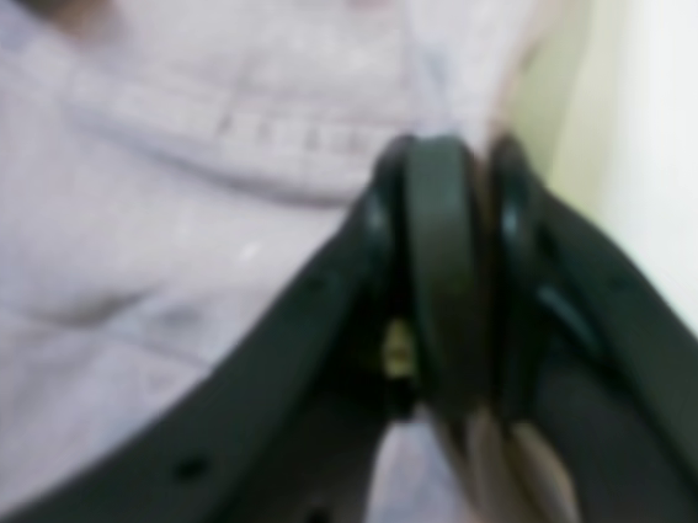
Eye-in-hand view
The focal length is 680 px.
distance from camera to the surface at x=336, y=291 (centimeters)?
That's 8.7 cm.
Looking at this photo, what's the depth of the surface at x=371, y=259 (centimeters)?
Close to 9.3 cm.
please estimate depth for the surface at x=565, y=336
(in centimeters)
Its depth is about 8.0 cm.
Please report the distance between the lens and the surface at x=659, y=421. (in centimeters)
Around 5.9 cm.
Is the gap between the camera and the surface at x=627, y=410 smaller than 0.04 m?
No.
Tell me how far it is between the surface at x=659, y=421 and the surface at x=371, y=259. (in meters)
~0.045 m
